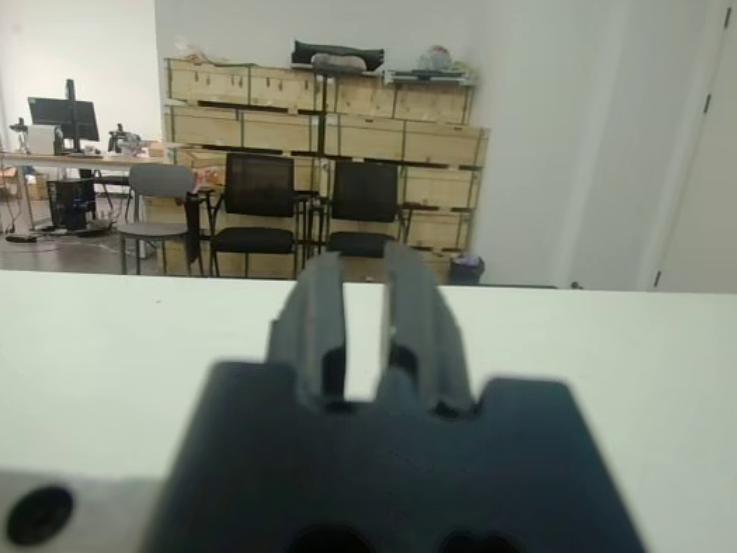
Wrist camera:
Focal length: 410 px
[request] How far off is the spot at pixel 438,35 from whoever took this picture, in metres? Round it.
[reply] ~3.05 metres
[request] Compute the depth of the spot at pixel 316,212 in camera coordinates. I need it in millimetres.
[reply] ~2784 millimetres
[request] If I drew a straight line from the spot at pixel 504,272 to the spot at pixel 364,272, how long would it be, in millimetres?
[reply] ~1031 millimetres
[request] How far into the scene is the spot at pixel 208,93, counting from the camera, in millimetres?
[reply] ~2857 millimetres
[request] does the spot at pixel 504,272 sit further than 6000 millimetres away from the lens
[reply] no
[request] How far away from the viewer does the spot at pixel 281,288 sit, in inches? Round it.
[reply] ~25 inches
